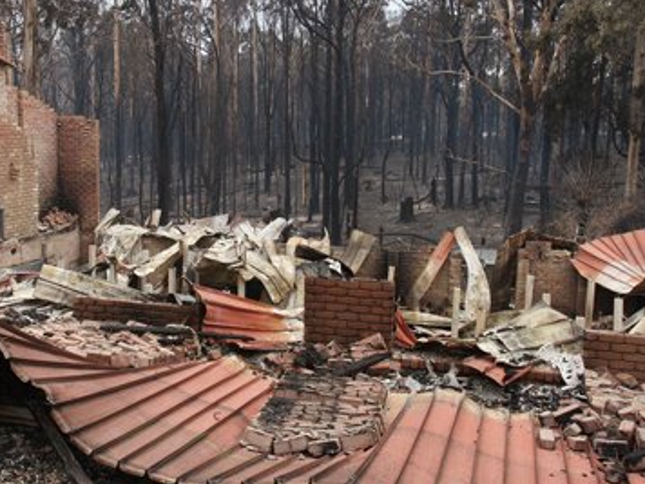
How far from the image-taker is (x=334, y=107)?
80.6ft

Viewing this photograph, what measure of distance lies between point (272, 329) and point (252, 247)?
6.86 feet

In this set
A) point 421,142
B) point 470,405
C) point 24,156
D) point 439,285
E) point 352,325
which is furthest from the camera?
point 421,142

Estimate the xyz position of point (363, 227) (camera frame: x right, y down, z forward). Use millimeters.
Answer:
(1542, -553, 30387)

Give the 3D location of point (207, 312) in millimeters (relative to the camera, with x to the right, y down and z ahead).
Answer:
(-1132, 695, 7603)

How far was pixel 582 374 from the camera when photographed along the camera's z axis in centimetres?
678

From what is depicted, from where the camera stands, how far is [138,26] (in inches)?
1455

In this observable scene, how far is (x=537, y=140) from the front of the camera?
45.4m

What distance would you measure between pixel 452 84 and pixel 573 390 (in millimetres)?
33431

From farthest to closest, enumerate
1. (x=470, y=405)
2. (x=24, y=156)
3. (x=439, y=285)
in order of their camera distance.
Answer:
(x=24, y=156), (x=439, y=285), (x=470, y=405)

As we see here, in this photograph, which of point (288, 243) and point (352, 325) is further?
point (288, 243)

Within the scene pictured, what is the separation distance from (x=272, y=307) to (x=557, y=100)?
1798cm

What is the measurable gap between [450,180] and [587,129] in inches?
290

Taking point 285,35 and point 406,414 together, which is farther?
point 285,35

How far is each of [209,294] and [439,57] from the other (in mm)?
35283

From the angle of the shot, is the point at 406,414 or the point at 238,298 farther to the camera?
the point at 238,298

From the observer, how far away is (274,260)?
920cm

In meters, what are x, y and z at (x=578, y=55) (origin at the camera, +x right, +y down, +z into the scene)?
(7.21, -5.27, 22.93)

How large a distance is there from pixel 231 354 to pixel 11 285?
384 cm

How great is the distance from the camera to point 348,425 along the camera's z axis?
493cm

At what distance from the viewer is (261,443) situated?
4702mm

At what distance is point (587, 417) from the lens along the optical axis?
545cm

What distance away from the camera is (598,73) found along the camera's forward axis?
24482 mm
